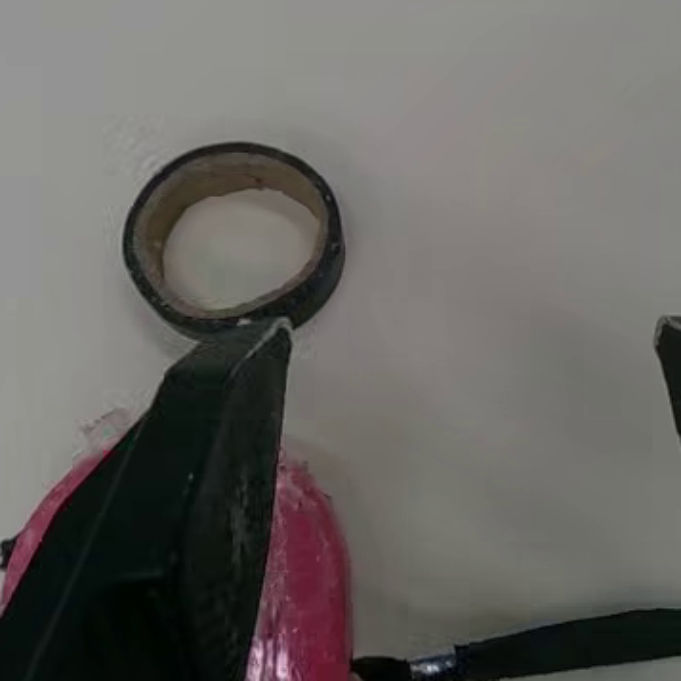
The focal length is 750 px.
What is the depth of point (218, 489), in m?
0.068
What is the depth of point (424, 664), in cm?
13.0
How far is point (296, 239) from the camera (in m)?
0.156
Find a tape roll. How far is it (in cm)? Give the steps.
Pixel: (220, 170)
Edge pixels: (122, 253), (340, 223)
Size in the image = √((340 - 122)² + (253 - 223)²) = 220 px
Real size ≈ 4.3 cm
Distance from the camera = focal length × real size / size in the image = 750 × 4.3 / 220 = 14.7 cm
